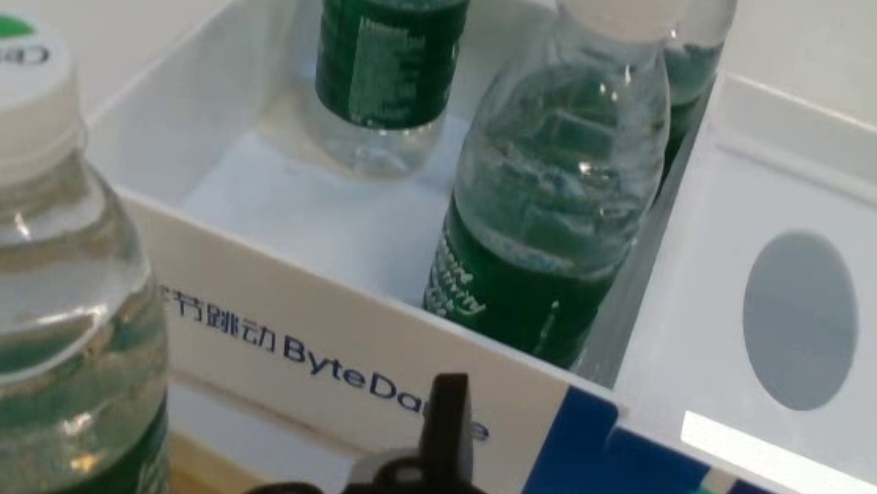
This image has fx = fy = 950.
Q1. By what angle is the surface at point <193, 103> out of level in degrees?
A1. 89 degrees

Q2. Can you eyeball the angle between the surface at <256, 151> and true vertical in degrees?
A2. 89 degrees

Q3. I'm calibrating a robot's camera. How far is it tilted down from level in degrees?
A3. 46 degrees

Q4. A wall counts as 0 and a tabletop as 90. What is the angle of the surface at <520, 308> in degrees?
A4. 3 degrees

